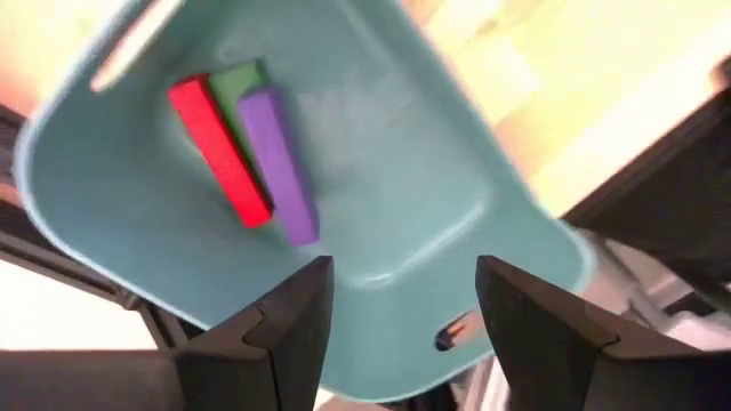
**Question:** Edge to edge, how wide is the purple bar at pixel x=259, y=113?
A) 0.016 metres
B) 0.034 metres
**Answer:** A) 0.016 metres

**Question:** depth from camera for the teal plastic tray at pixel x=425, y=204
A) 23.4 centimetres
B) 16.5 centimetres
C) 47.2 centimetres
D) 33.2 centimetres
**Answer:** A) 23.4 centimetres

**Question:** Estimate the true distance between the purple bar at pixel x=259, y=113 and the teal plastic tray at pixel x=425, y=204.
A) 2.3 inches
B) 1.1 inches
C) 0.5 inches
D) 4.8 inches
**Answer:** D) 4.8 inches

